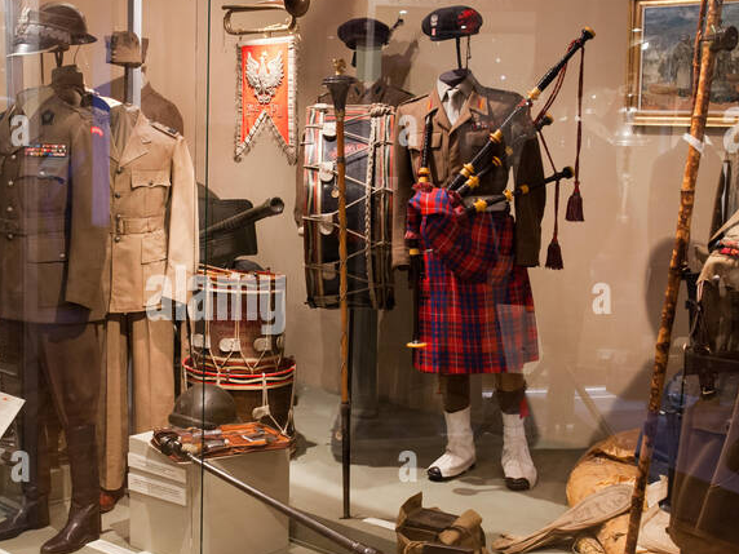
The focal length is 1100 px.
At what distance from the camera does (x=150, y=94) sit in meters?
3.56

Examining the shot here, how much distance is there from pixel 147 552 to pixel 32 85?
1.60 m

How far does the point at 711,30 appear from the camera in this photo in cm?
240

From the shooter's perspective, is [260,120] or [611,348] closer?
[611,348]

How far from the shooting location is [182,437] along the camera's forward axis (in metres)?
3.39

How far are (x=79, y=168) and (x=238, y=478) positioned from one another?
1175mm

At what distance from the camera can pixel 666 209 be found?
2.69m

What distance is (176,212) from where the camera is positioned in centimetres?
372

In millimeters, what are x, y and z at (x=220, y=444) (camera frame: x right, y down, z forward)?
(-461, 519, 3361)

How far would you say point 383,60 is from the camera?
352 cm

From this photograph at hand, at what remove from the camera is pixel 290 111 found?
11.6ft

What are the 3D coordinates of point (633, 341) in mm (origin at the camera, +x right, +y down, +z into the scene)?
(610, 156, 2689)

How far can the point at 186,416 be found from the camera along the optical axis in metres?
3.47

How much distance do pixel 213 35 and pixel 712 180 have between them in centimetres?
148

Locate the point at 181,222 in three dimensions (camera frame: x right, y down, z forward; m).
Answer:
(-0.64, -0.19, 3.72)

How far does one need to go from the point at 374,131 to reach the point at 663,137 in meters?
1.13

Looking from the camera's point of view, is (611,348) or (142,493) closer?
(611,348)

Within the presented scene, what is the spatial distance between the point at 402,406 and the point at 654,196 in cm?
99

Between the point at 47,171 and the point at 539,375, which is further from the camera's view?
the point at 47,171

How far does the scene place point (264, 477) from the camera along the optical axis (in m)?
3.42

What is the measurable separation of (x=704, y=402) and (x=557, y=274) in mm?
810
